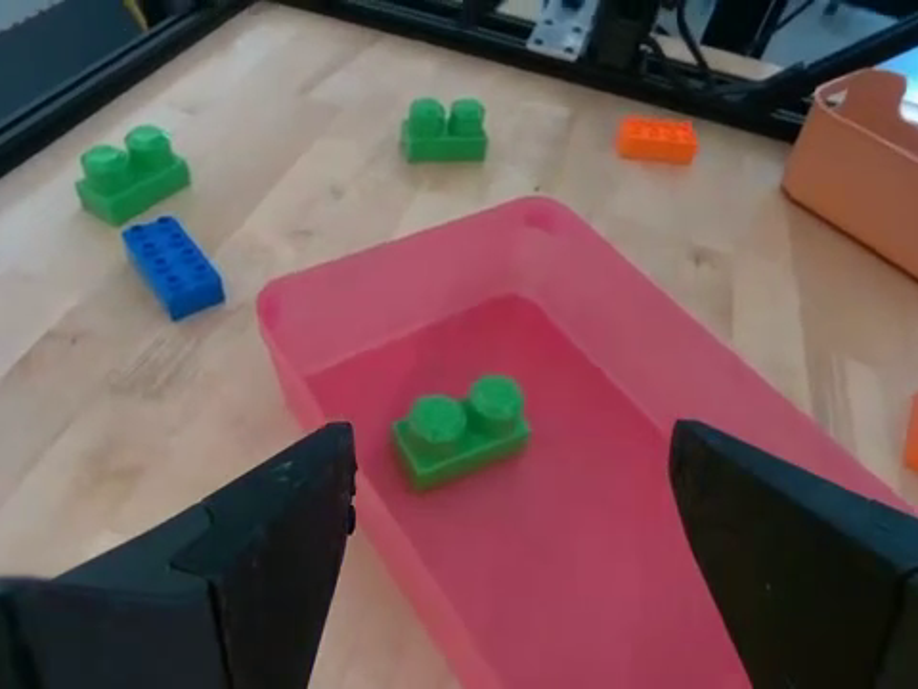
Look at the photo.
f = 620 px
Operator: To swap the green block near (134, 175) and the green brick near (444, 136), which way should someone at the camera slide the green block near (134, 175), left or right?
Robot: right
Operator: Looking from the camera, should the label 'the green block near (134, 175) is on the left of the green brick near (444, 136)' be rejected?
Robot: no
